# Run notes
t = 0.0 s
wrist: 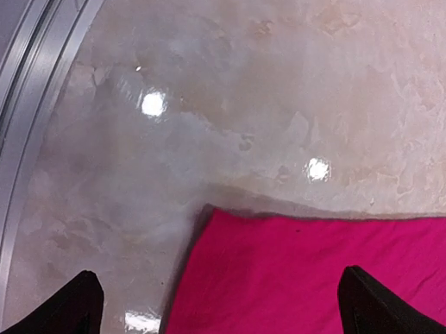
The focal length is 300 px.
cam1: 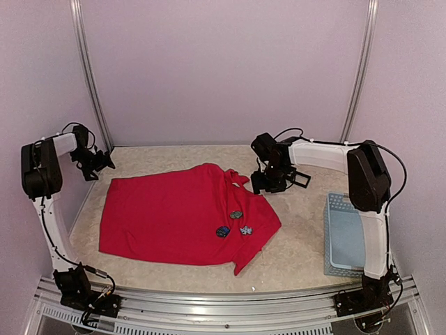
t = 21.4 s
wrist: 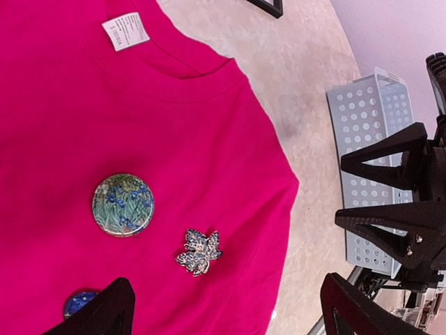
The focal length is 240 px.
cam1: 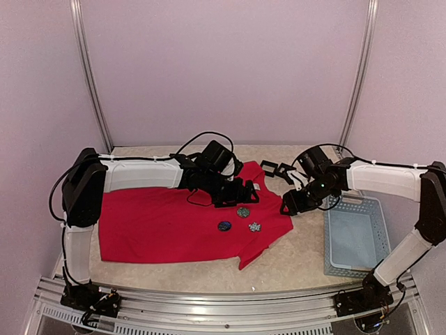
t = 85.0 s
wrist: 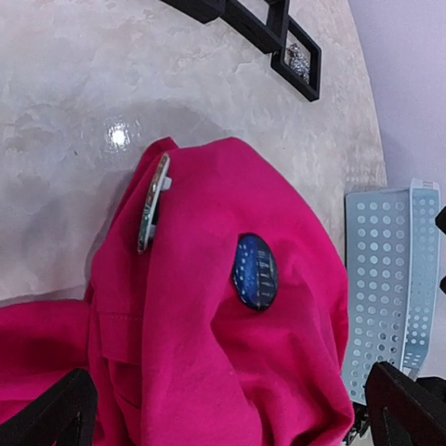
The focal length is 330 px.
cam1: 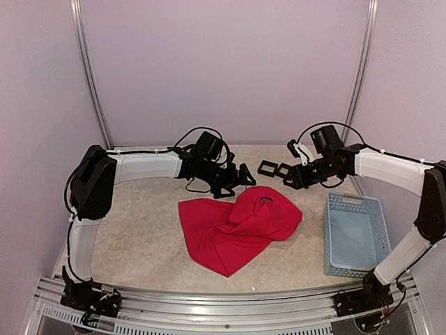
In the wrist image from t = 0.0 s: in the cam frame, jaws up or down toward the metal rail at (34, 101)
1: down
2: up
2
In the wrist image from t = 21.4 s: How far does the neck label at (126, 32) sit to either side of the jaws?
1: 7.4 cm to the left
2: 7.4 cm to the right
1
